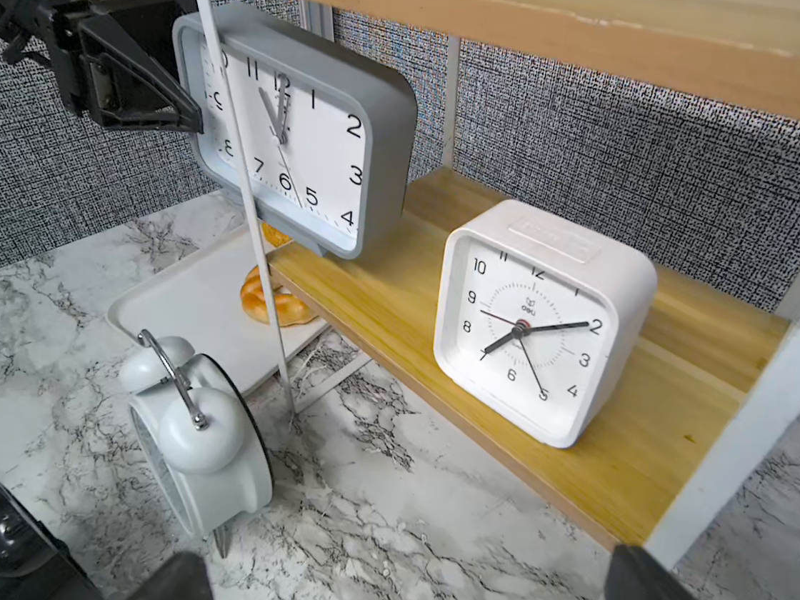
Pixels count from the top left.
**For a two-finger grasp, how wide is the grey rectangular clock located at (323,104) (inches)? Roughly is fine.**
About 4 inches.

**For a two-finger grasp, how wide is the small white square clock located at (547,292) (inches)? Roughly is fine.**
About 4 inches.

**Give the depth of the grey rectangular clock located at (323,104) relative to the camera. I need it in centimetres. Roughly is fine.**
About 25 centimetres.

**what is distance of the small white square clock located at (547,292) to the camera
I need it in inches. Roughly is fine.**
About 8 inches.

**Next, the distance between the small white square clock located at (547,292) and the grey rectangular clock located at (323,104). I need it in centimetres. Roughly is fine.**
About 15 centimetres.

